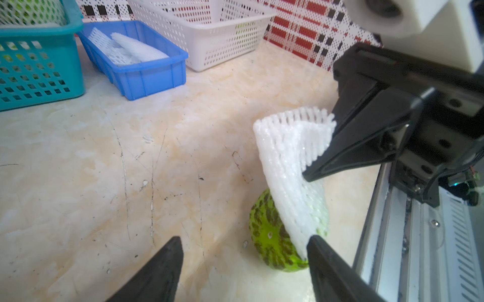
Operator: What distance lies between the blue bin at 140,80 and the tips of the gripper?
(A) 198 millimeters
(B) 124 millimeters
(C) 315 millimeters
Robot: C
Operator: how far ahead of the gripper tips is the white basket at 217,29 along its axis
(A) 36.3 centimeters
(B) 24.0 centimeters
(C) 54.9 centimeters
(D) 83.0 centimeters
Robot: A
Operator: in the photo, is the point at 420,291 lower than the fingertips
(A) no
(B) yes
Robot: B
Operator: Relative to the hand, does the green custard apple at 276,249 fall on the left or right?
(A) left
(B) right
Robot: B
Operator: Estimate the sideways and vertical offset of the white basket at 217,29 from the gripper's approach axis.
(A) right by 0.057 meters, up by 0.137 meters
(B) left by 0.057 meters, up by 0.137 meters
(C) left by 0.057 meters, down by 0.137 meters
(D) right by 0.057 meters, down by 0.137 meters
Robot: B
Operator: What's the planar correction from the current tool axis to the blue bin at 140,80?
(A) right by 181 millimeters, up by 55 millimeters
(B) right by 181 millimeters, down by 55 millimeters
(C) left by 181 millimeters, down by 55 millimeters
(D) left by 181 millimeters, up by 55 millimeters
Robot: D
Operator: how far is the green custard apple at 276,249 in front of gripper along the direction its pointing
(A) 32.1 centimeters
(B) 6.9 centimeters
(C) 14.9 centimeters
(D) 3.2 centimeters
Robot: D
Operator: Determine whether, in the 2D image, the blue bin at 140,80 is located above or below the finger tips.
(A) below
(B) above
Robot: B
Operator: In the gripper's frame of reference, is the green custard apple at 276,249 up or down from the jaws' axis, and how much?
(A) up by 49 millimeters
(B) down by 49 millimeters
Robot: B
